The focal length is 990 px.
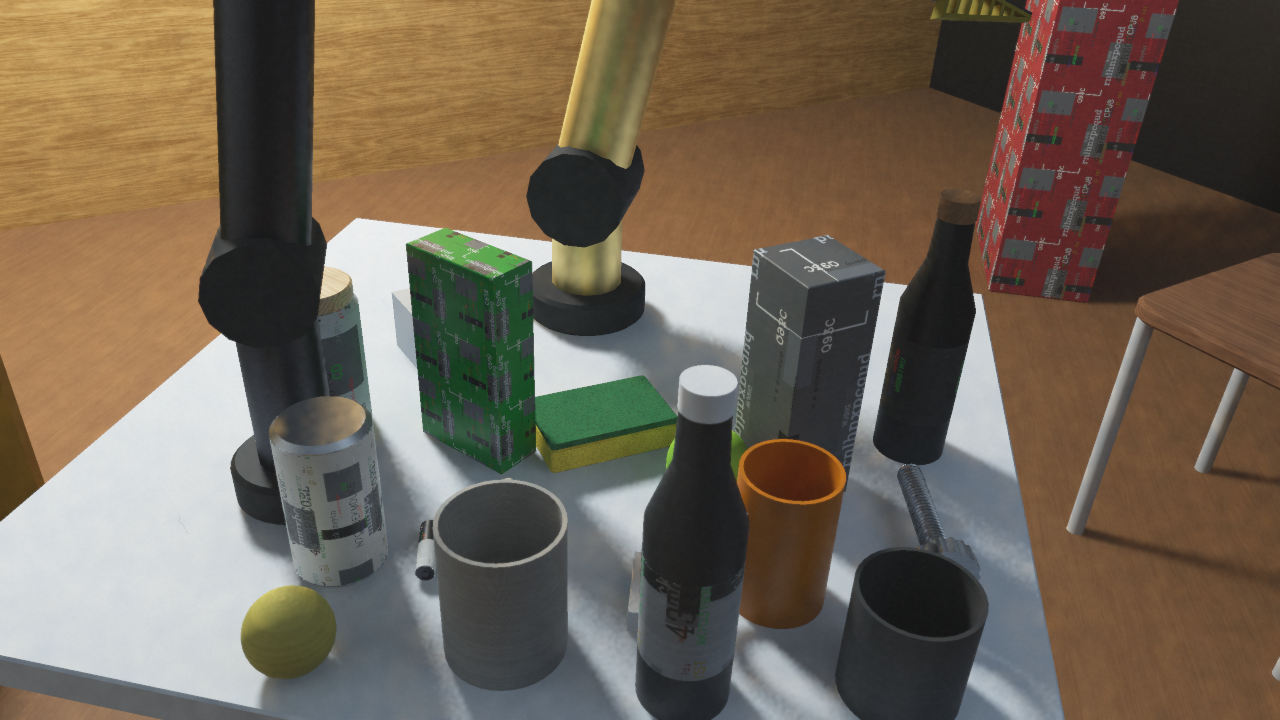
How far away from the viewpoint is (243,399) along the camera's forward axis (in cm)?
89.2

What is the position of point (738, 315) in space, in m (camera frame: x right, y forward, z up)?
(0.105, 1.062, 0.048)

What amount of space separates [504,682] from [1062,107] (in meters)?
2.17

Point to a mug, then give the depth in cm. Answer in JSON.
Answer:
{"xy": [788, 530], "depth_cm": 63.3}

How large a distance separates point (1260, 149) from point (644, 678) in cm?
332.8

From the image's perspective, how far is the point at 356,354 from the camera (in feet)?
2.67

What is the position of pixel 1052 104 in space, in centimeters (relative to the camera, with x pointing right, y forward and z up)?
(96.7, 233.1, 59.9)

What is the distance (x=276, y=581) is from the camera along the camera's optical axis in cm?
69.9

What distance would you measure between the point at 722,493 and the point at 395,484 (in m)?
0.36

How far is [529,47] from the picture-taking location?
3.23m

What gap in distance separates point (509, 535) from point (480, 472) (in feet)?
0.53

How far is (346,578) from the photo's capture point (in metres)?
0.69

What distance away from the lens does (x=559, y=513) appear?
622 millimetres

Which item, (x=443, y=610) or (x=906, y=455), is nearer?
(x=443, y=610)

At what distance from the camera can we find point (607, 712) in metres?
0.61

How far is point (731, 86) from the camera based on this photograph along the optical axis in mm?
3723

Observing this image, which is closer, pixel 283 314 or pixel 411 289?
pixel 283 314

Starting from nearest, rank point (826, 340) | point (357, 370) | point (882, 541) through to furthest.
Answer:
point (826, 340)
point (882, 541)
point (357, 370)
